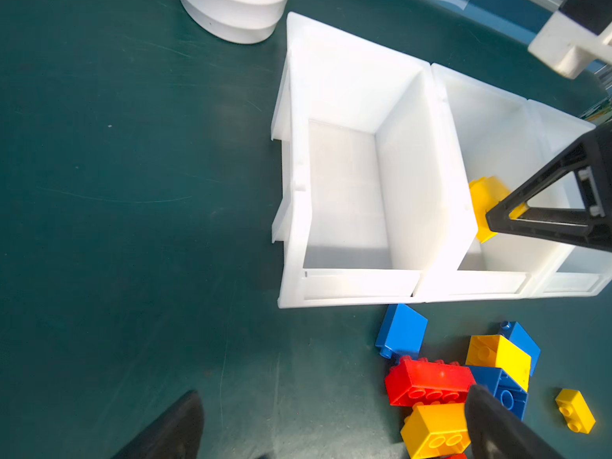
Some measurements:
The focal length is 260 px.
distance camera the blue lego at (403, 327)
In m, please. Leave out the unit.
=> 0.215
From this photo, how wide is the blue lego at (403, 327) (m)? Leave out the unit.
=> 0.036
Camera distance of the yellow lego at (573, 407) (m)? Leave out the unit.
=> 0.262
